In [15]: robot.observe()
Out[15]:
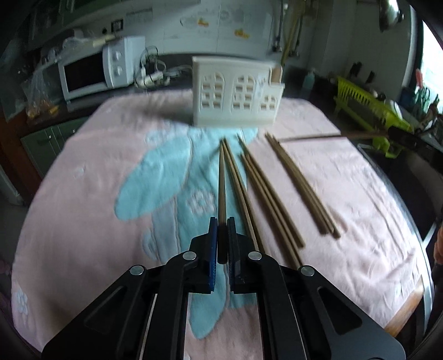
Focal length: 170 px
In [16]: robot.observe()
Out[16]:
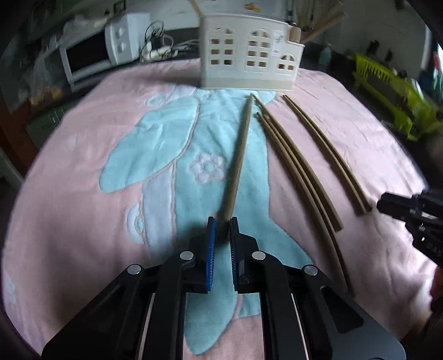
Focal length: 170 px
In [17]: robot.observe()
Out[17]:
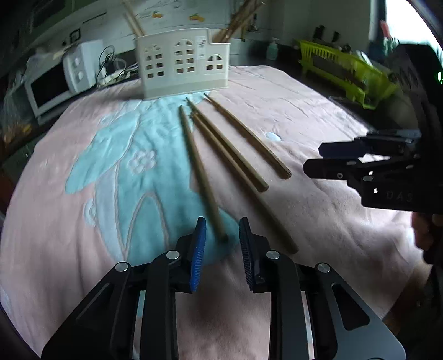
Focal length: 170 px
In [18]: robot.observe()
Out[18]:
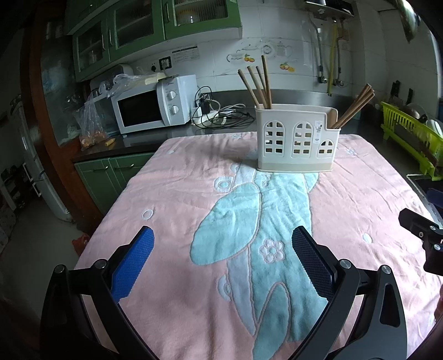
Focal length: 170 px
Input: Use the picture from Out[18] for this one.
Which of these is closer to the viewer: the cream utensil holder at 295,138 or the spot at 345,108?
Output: The cream utensil holder at 295,138
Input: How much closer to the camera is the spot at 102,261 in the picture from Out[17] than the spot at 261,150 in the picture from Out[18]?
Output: 256 millimeters
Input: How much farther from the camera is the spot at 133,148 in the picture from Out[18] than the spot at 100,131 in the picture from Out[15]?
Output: 394 millimeters
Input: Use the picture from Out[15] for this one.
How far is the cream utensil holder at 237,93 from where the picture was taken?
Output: Roughly 305 millimeters
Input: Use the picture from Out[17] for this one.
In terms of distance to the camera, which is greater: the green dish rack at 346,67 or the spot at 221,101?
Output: The green dish rack at 346,67
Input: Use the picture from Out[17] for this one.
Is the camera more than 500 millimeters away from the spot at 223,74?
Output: No
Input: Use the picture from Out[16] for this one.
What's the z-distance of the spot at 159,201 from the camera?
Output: Roughly 142 millimeters
